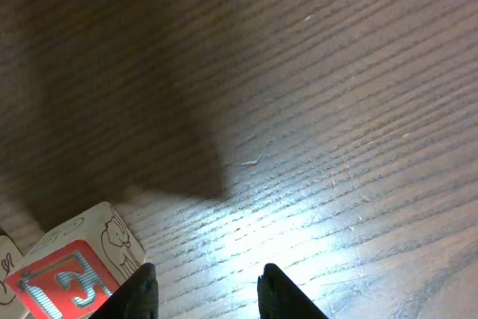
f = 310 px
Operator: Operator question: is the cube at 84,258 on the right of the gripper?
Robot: No
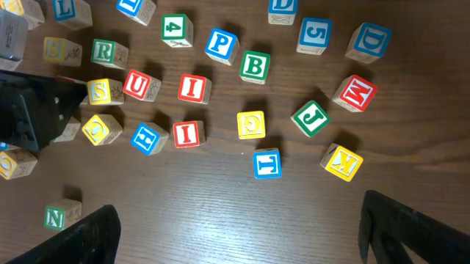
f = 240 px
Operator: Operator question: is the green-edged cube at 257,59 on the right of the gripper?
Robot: Yes
